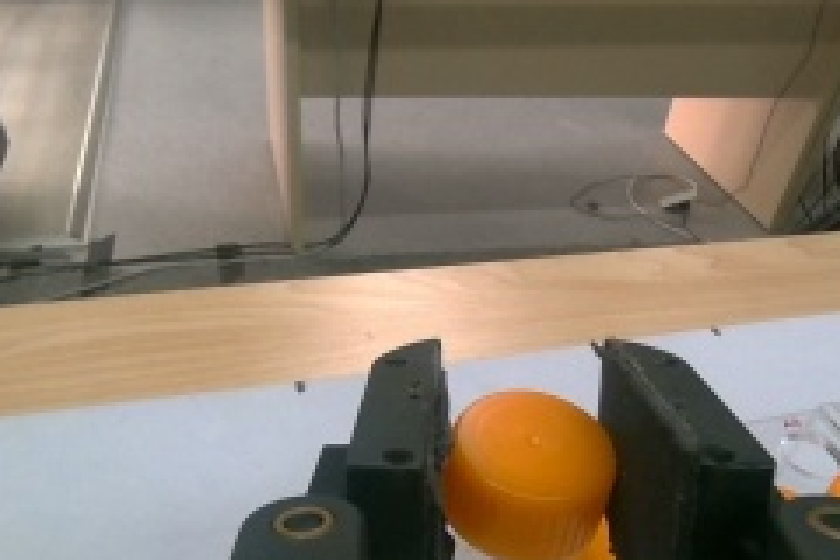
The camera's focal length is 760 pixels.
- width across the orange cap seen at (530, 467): 2 cm
